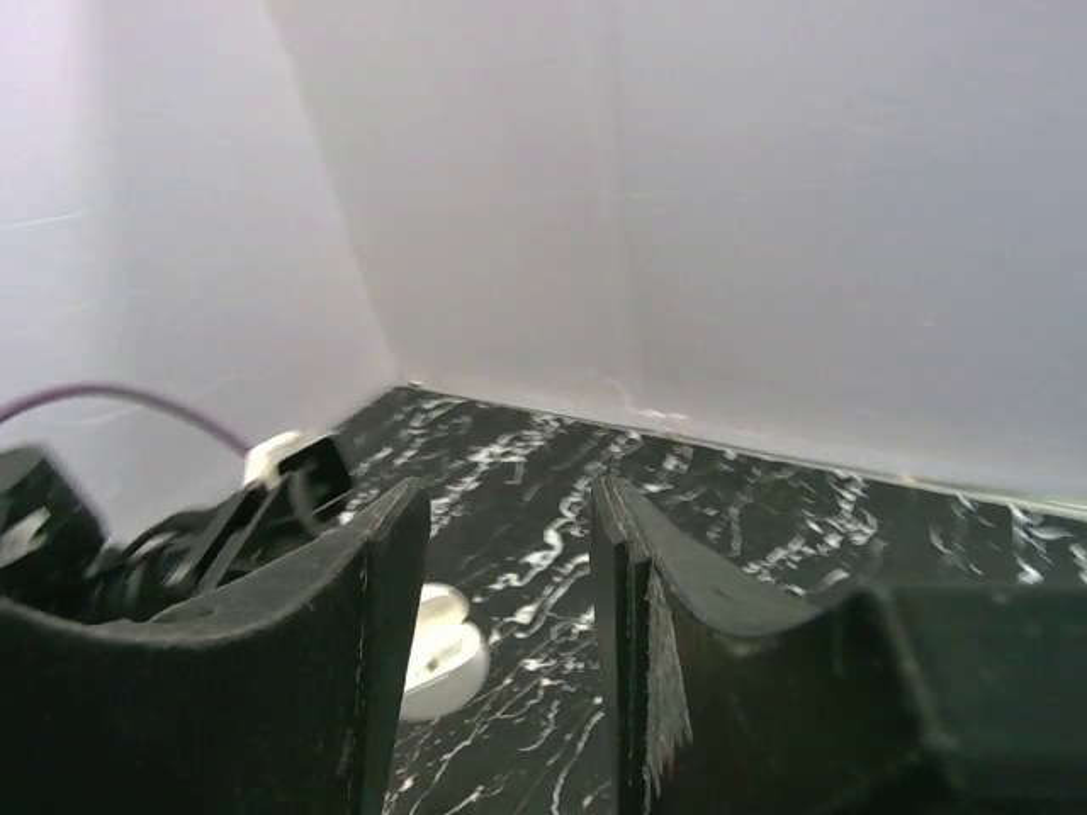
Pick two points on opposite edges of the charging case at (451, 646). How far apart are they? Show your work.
Real span ≈ 5.4 cm
Edge pixels: (439, 716), (461, 593)
Span in the image = √((461 - 439)² + (716 - 593)²) = 125 px
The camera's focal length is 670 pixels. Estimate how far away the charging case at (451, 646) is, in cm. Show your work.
Distance from the camera = focal length × real span / span in the image = 670 × 5.4 / 125 = 28.9 cm
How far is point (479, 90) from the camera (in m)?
0.63
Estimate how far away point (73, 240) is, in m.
0.62
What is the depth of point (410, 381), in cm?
94.3
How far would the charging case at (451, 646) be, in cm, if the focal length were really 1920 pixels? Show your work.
Distance from the camera = focal length × real span / span in the image = 1920 × 5.4 / 125 = 82.9 cm
